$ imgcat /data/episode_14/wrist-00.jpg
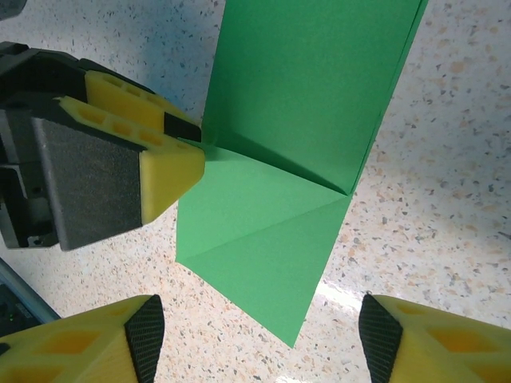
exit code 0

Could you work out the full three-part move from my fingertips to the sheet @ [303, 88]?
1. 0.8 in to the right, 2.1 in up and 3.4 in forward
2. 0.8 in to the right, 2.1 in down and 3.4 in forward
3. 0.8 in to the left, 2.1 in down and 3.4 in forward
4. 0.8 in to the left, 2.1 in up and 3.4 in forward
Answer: 1
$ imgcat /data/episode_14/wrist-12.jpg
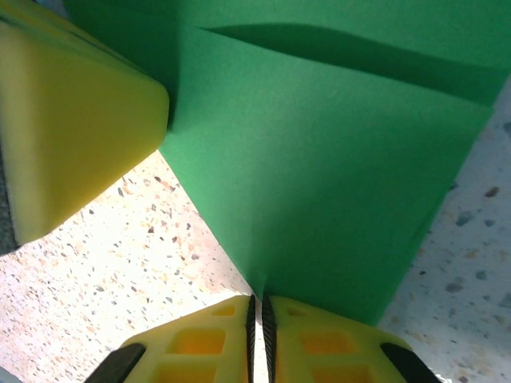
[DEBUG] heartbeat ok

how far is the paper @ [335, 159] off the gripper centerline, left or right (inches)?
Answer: 0.6 in to the right
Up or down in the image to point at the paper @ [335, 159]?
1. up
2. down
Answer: 1
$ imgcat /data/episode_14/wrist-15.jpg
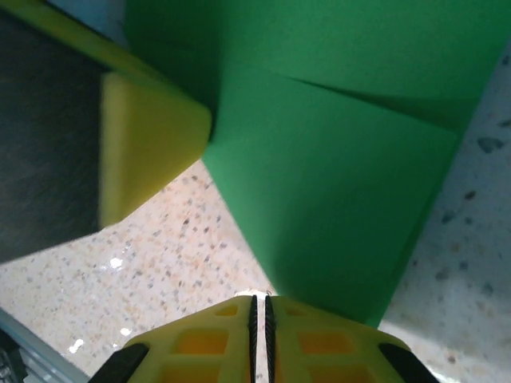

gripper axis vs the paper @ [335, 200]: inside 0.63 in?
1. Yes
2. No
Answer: 2
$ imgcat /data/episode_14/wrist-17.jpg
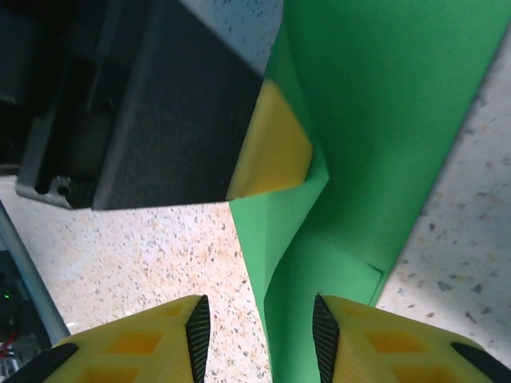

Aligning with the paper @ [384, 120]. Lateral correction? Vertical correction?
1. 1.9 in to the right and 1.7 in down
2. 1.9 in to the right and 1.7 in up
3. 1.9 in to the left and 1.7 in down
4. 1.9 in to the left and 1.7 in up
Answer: 2
